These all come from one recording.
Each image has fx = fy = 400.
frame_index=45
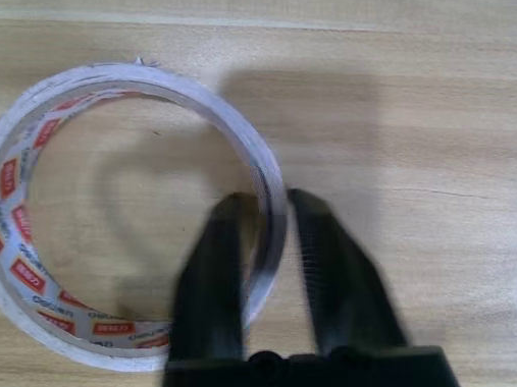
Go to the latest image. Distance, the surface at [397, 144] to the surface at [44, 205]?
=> Approx. 5.4 in
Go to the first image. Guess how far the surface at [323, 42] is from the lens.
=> Approx. 5.7 in
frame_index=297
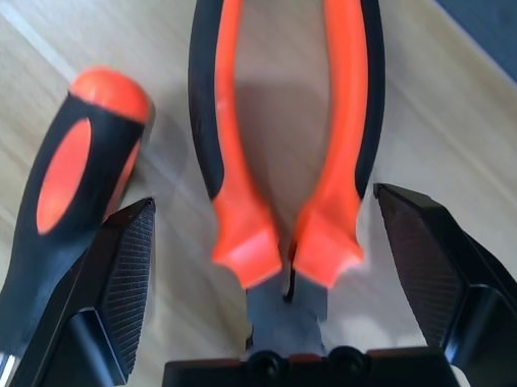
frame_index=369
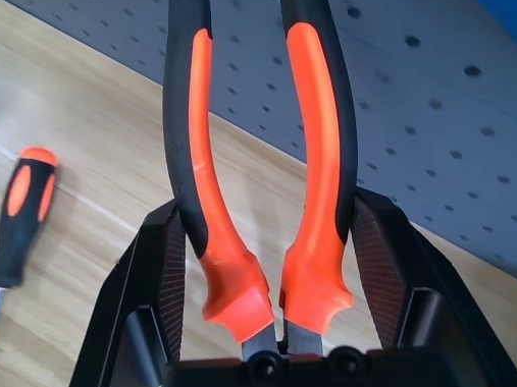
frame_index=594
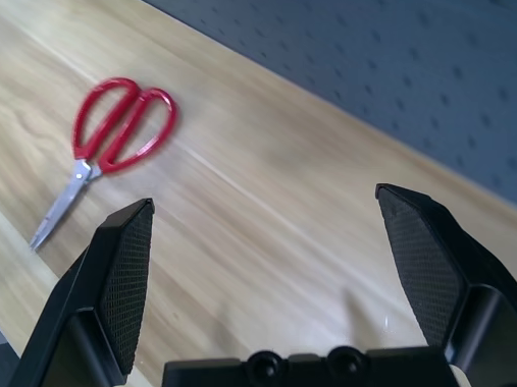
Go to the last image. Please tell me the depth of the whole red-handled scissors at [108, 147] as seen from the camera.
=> Approx. 12.4 in
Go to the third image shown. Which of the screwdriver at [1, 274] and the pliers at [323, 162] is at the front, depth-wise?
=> The pliers
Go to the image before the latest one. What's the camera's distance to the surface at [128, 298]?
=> Approx. 3.3 in
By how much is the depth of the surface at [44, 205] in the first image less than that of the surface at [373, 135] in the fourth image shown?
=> 6.1 in
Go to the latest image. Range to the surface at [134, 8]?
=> Approx. 15.0 in
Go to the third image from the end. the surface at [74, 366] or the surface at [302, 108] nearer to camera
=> The surface at [74, 366]
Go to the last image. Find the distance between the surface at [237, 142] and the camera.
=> Approx. 12.5 in
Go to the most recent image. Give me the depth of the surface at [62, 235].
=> Approx. 12.0 in
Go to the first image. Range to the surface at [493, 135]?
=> Approx. 6.1 in
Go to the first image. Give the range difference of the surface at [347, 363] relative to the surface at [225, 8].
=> Approx. -2.8 in
